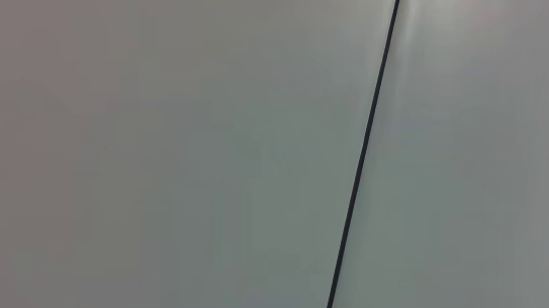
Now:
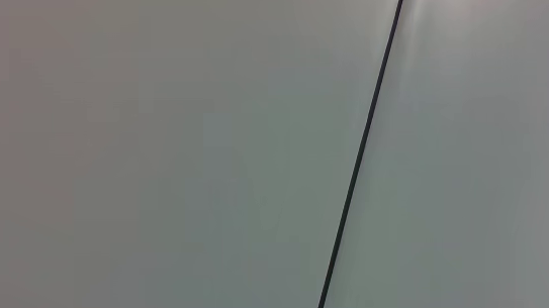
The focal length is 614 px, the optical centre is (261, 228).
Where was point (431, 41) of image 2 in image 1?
[427, 45]
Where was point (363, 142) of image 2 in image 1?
[363, 150]
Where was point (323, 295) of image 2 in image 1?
[328, 306]
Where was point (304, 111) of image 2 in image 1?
[303, 121]
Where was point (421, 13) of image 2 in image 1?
[416, 16]
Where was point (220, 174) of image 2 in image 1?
[222, 188]
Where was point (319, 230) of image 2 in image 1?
[323, 241]
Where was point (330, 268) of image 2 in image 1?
[334, 278]
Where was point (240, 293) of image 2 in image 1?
[246, 307]
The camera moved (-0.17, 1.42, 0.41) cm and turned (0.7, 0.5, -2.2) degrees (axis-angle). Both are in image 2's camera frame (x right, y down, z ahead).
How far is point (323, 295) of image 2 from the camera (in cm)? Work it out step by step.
Match in image 1: (328, 306)
Lens distortion: small
Without the rotation = (328, 306) rotated by (-0.7, -0.5, 2.2) degrees = (320, 316)
Shift in y = 316 - 295 = 21 px
Pixels from centre = 316 - 228 = 88 px
Depth = (focal length * move down - pixels from centre * move ahead) / shift = (614 * 1.42 - 88 * 0.41) / 21 = (871.88 - 36.08) / 21 = 835.8 / 21 = 39.8 cm
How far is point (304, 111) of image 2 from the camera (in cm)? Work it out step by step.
Match in image 1: (303, 121)
Lens distortion: small
Without the rotation = (303, 121) rotated by (-0.7, -0.5, 2.2) degrees = (301, 130)
Shift in y = 130 - 111 = 19 px
Pixels from centre = 130 - 228 = -98 px
Depth = (focal length * move down - pixels from centre * move ahead) / shift = (614 * 1.42 - (-98) * 0.41) / 19 = (871.88 - (-40.18)) / 19 = 912.06 / 19 = 48.0 cm
